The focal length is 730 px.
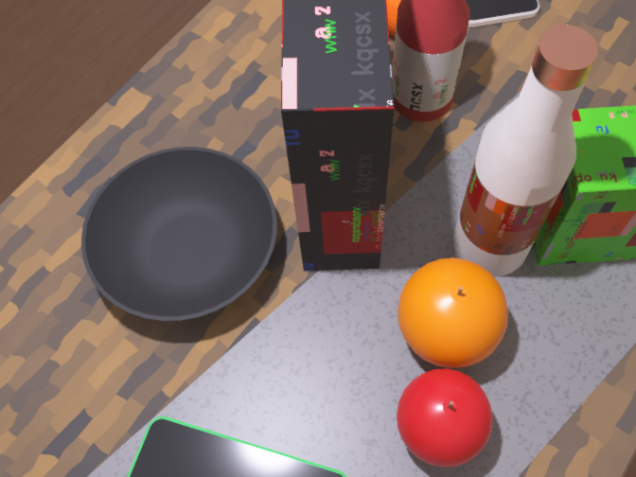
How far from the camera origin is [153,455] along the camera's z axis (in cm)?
50.9

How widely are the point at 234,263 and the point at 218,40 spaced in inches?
9.09

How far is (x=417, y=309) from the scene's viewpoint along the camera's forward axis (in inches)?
19.34

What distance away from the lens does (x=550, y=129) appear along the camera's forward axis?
1.348 feet

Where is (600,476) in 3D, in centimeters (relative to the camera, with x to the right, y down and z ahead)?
(19.5, 16.5, 49.8)

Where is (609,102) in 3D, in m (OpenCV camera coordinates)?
(0.257, -0.120, 0.635)

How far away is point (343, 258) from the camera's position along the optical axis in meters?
0.554

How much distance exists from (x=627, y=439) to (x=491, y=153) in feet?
0.762

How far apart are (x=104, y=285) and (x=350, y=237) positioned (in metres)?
0.182

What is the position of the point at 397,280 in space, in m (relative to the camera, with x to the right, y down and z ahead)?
(0.062, 0.033, 0.568)

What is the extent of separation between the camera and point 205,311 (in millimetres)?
520

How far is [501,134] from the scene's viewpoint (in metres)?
0.435

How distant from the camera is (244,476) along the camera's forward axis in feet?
1.641

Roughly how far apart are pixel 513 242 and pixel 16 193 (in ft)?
1.324

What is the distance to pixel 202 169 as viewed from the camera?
590 mm

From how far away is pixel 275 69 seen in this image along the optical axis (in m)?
0.664

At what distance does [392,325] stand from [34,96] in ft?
4.692
